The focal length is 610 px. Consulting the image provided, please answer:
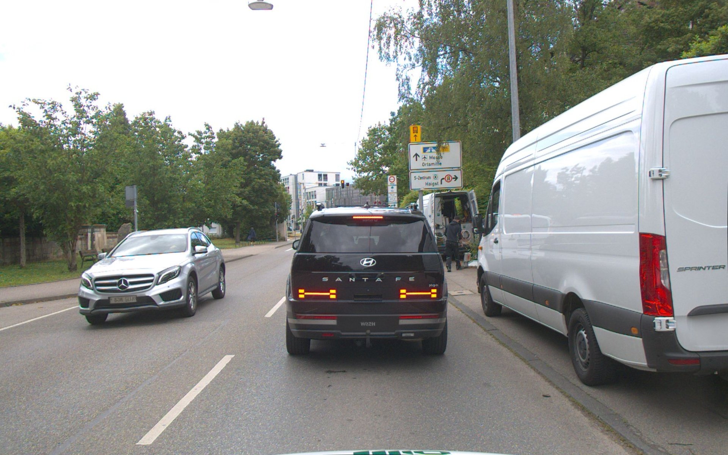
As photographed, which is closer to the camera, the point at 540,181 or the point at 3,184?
the point at 540,181

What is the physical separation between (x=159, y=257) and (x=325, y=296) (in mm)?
5618

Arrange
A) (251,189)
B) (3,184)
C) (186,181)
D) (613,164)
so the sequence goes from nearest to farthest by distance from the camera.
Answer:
(613,164)
(3,184)
(186,181)
(251,189)

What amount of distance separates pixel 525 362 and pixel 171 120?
28727mm

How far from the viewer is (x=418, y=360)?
6828 millimetres

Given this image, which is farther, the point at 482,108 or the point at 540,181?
the point at 482,108

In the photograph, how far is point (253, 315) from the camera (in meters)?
10.5

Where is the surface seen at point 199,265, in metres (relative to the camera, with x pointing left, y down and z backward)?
(3.12, 0.72, -11.19)

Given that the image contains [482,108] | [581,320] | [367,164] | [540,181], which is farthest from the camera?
[367,164]

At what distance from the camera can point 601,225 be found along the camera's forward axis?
528cm

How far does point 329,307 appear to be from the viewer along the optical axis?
643cm

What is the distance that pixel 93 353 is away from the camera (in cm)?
781

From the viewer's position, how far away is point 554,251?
21.3 feet

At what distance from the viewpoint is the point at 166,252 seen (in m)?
11.6

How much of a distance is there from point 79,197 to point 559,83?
54.8ft

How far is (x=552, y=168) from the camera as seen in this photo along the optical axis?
6.71 metres

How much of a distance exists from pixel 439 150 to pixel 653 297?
1918 centimetres

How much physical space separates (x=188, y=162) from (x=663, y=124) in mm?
30779

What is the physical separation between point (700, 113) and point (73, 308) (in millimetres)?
13192

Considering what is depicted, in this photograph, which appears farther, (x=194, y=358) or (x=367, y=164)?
(x=367, y=164)

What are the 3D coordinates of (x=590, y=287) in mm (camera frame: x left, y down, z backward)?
(-2003, 551, -5551)

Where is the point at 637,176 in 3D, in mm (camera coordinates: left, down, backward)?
(-2054, -343, -4704)

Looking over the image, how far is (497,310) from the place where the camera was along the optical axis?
32.5 ft
